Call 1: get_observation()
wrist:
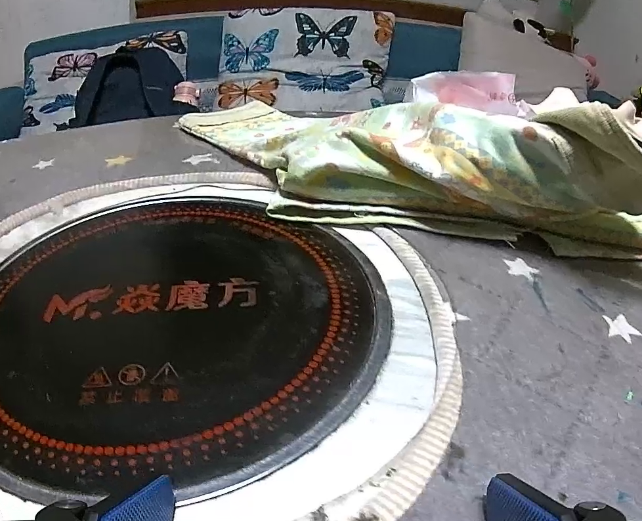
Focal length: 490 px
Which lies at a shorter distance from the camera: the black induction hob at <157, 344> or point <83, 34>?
the black induction hob at <157, 344>
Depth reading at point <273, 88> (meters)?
approx. 1.631 m
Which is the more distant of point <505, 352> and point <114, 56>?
point <114, 56>
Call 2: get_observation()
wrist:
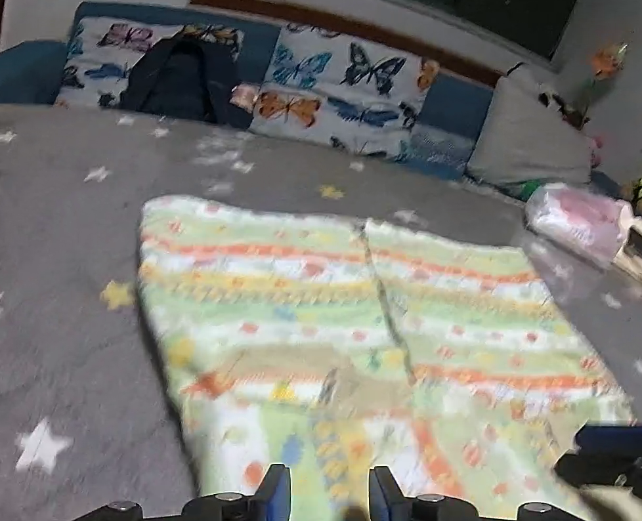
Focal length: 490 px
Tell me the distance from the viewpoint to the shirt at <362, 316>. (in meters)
approx. 0.298 m
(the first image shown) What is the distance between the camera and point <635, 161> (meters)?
approx. 0.215 m
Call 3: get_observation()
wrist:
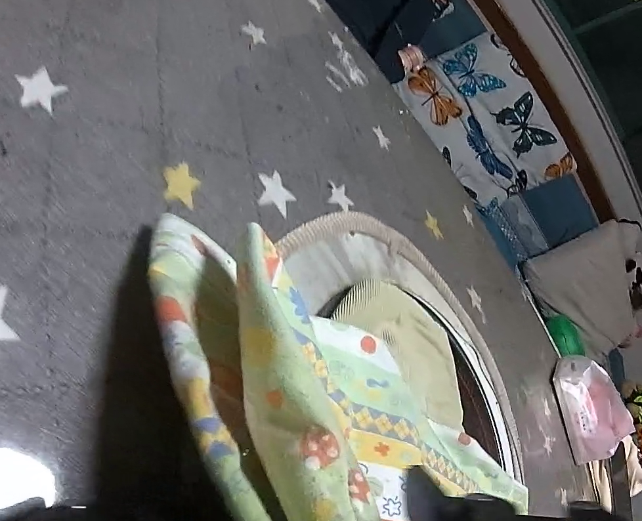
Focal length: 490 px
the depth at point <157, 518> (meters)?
approx. 0.084 m
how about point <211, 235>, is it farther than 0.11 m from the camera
yes
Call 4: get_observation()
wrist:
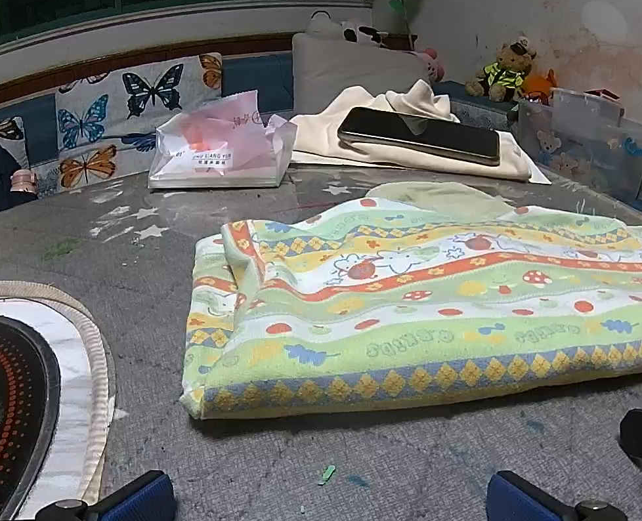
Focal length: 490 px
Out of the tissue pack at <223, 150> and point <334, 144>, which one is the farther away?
point <334, 144>
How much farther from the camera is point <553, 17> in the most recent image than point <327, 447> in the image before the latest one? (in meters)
1.427 m
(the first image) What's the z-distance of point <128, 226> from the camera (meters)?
approx. 0.302 m
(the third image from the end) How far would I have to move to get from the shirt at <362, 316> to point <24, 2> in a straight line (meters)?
approx. 2.051 m
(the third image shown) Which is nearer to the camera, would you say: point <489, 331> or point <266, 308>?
point <266, 308>
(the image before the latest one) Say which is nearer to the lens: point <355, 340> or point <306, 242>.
point <355, 340>
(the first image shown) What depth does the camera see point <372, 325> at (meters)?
approx. 0.227 m
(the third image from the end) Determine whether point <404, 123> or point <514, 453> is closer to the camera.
point <514, 453>
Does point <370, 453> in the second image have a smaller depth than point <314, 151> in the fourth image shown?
yes
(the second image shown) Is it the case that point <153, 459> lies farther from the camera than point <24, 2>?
no
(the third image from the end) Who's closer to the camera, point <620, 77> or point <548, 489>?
point <548, 489>
